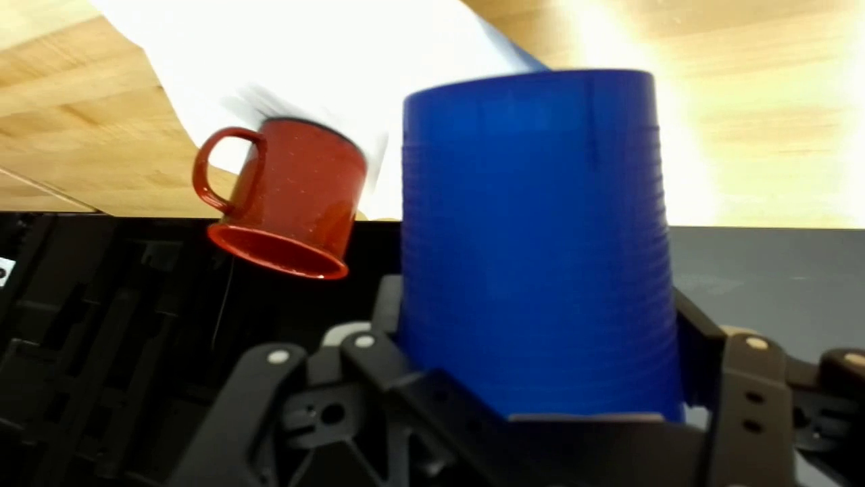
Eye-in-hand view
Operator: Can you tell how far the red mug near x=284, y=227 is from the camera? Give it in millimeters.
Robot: ~288 millimeters
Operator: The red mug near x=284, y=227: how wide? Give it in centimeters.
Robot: ~9.8 centimeters
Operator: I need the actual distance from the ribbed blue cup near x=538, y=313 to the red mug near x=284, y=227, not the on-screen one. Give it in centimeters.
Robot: ~21.4 centimeters
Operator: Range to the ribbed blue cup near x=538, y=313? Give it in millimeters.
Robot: ~106 millimeters
